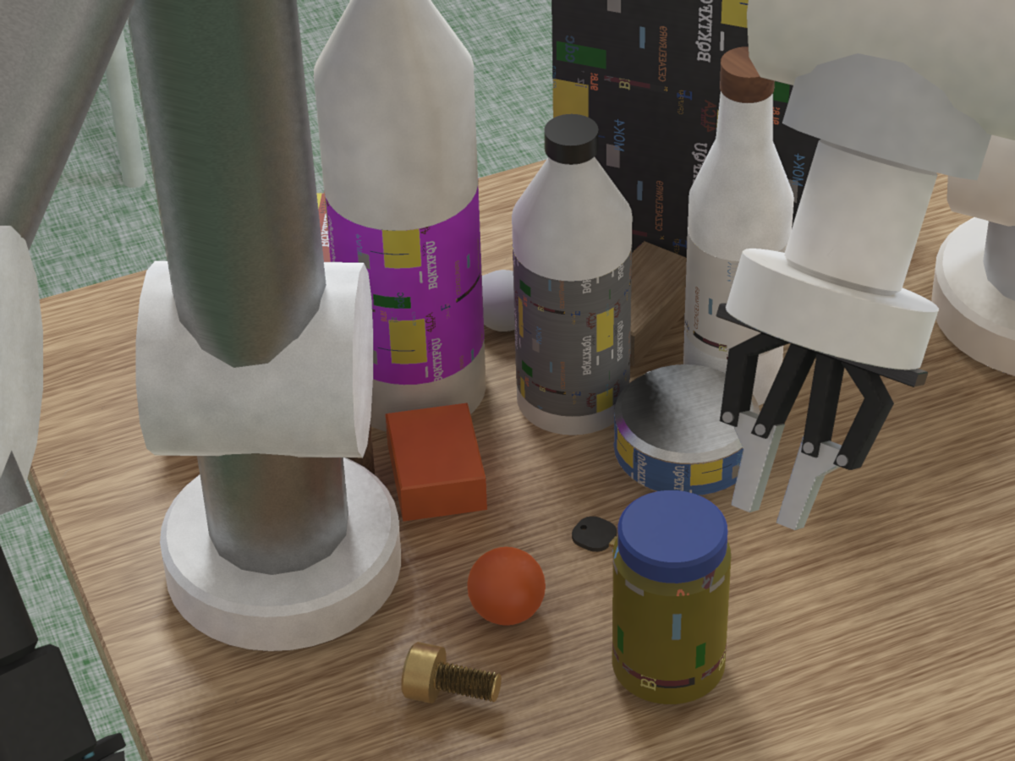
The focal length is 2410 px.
Who's closer to the camera, the spot at (817, 409) or the can at (677, 431)?
the spot at (817, 409)
Measure how far the ball at (506, 586) and the key at (595, 533) are from each other. (Unit: m)
0.09m
Find the depth of the bottle at (572, 286). (Unit: m)
1.36m
Give the depth of the ball at (506, 586) relative to the camera. (Unit: m)
1.30m
Depth of the key at (595, 533) from the viewer? (Unit: m)
1.37m
